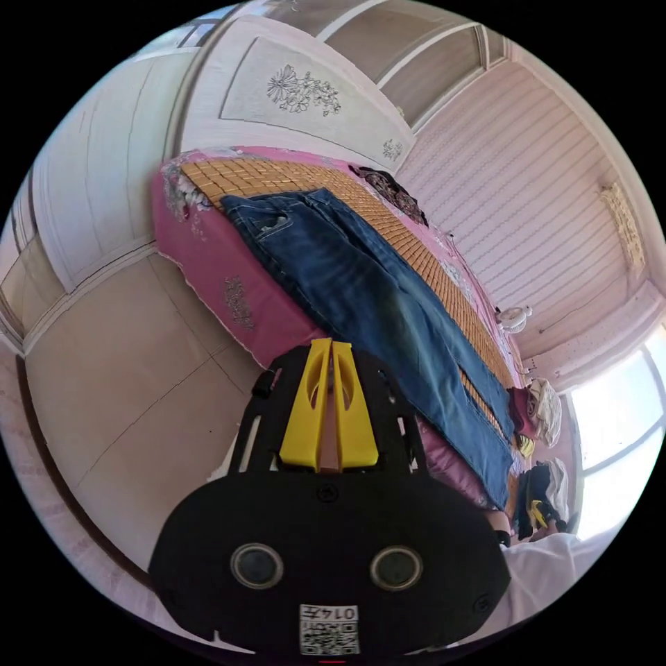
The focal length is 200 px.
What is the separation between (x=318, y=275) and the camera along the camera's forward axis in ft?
1.143

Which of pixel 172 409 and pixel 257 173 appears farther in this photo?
pixel 172 409

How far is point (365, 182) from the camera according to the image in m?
1.040

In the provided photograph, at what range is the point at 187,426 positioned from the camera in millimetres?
562

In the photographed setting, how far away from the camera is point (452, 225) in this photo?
69.08 inches

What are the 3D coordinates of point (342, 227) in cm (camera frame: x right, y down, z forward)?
(2.0, -30.0, 47.6)

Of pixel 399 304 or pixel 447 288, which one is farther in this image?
pixel 447 288

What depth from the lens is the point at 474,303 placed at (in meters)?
1.130

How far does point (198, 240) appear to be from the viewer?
39.4 centimetres

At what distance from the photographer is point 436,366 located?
1.387ft

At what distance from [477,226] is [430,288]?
1878 mm

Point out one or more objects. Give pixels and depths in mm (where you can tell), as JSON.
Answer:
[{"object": "white wardrobe", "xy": [208, 125]}, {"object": "blue jeans", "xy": [360, 291], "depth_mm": 377}]

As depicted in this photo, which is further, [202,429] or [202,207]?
[202,429]

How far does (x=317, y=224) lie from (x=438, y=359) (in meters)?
0.425

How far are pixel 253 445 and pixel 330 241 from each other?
1.366 feet

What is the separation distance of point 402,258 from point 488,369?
2.188ft

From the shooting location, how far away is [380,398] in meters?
0.082

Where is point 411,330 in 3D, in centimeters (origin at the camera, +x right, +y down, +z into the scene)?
(15.8, -1.7, 38.7)
